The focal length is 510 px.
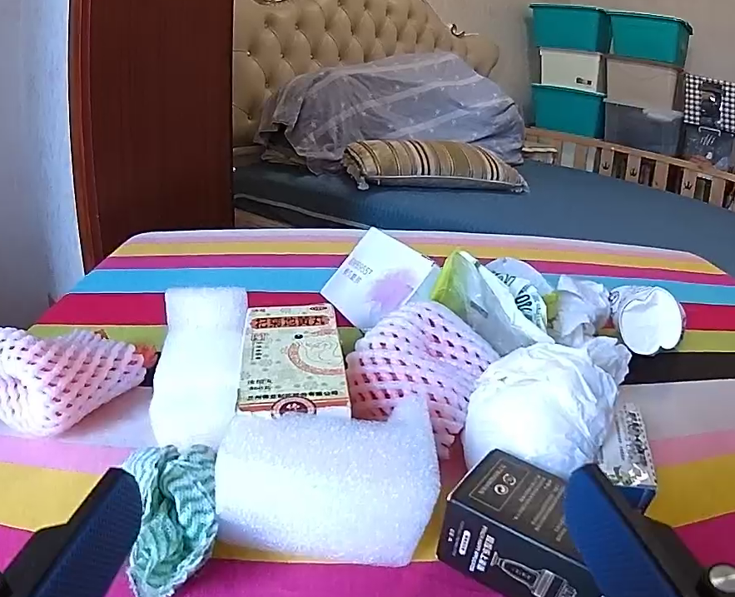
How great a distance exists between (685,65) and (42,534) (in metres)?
4.121

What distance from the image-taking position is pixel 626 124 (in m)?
3.041

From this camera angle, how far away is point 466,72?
86.97 inches

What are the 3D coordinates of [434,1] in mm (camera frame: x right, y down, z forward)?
(407, -1771, 2674)

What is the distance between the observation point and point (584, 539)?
96 millimetres

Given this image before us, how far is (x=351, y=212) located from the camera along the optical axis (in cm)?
153.4

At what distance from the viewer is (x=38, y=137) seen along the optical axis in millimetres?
1054

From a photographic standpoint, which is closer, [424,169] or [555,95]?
[424,169]

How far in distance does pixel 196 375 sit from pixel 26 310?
149.3 centimetres

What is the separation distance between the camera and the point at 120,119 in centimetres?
68.2

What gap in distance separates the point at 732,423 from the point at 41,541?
380 millimetres

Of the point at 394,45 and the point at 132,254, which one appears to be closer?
the point at 132,254

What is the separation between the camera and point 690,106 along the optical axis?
2668 millimetres

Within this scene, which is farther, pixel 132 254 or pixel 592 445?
pixel 132 254

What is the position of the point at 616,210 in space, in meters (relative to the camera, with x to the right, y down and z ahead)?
(0.808, -0.295, 1.517)

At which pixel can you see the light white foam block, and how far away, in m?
[322, 489], 0.177 m

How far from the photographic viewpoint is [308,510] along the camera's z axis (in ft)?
0.587

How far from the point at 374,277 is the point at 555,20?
370.9 centimetres
